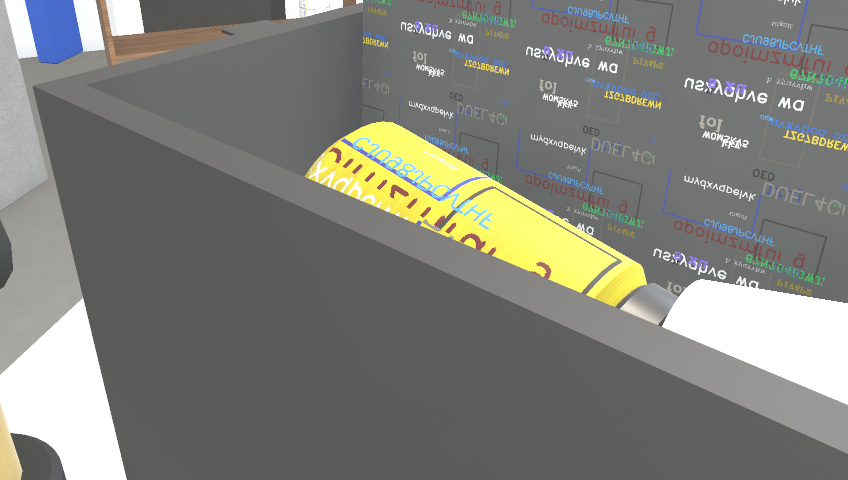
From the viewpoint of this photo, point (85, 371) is 48.3cm away.
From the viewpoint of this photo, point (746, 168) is 26.8cm away.
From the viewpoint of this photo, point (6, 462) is 34.8cm away.
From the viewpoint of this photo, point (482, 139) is 33.7cm away.
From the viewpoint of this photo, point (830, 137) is 24.8cm away.
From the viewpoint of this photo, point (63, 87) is 27.6cm away.
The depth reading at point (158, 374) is 30.2cm.
